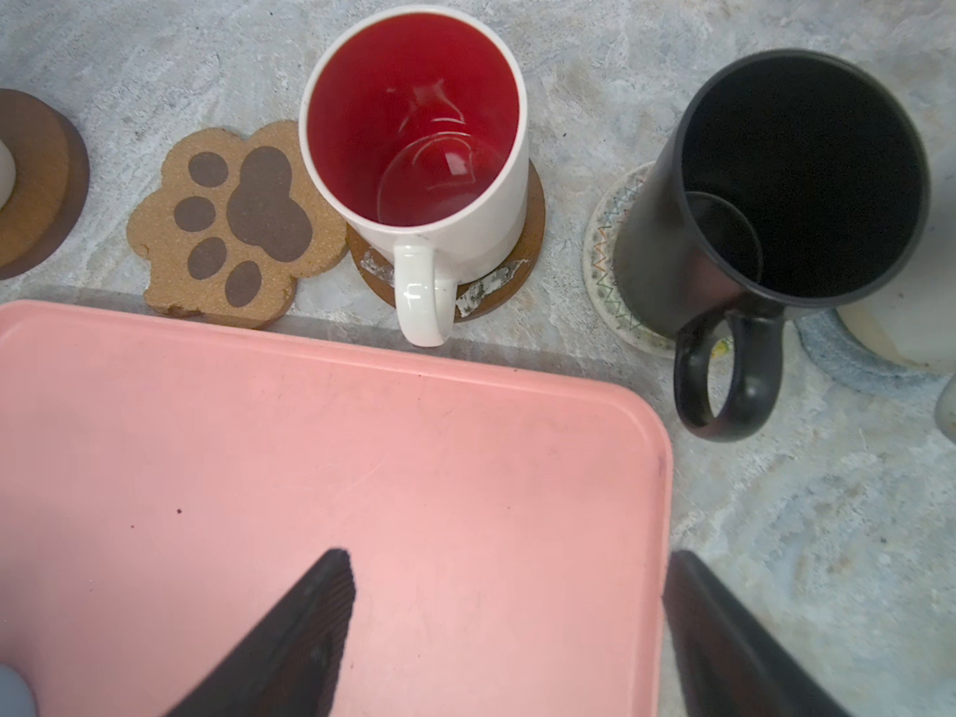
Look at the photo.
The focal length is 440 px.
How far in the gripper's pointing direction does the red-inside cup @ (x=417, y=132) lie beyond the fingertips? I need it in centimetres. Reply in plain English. The axial distance from the jaws to the red-inside cup @ (x=417, y=132) is 17.9 cm.
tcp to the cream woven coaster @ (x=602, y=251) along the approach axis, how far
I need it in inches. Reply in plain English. The cream woven coaster @ (x=602, y=251) lies ahead of the gripper tips, along the gripper axis, by 6.8 in.
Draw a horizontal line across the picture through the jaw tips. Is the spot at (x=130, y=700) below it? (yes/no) Yes.
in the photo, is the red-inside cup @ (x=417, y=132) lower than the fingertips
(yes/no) No.
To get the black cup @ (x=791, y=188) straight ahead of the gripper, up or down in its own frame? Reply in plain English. For pointing at the black cup @ (x=791, y=188), the required vertical shift in the gripper's own frame is up.
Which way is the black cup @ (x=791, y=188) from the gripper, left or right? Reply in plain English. To grasp the black cup @ (x=791, y=188), the jaws have to slide right.
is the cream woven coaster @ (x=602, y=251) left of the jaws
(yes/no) no
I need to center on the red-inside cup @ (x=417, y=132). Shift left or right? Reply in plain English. In the photo, the red-inside cup @ (x=417, y=132) is found to the left of the gripper.
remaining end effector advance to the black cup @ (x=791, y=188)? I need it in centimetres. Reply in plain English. The gripper's remaining advance to be level with the black cup @ (x=791, y=188) is 14.1 cm.
